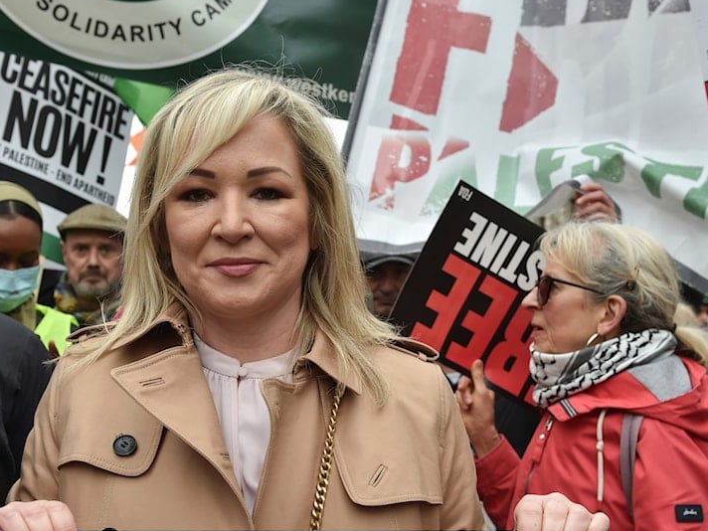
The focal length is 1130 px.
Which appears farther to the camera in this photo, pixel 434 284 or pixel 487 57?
pixel 487 57

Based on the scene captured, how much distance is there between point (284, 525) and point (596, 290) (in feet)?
6.11

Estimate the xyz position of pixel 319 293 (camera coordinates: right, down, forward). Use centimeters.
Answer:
(-7, 6, 226)

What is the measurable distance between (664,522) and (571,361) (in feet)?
1.94

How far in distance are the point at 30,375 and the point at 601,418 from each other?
1.68 m

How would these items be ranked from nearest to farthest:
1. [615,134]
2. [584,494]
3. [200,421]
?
[200,421] < [584,494] < [615,134]

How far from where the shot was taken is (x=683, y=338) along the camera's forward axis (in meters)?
3.58

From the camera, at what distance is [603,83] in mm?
4237

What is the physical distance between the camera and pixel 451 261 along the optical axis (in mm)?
3606

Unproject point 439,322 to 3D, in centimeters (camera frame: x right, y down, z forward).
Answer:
(27, 18, 365)

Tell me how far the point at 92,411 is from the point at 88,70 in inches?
90.8

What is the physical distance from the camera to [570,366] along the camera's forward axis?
341 cm

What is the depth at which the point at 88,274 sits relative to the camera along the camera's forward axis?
5.48 m

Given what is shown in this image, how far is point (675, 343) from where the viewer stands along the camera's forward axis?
347 centimetres

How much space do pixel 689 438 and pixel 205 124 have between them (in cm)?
177

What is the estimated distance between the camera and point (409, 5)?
4290mm

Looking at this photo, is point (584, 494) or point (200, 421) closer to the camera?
point (200, 421)

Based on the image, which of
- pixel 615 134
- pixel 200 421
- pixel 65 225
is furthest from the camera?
pixel 65 225

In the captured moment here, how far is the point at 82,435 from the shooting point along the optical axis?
6.49 ft

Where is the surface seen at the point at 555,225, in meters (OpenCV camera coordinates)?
(0.77, -0.15, 4.39)

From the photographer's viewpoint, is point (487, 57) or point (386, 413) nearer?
point (386, 413)

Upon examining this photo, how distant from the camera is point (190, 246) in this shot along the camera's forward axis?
206cm

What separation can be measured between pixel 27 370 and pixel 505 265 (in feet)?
5.05
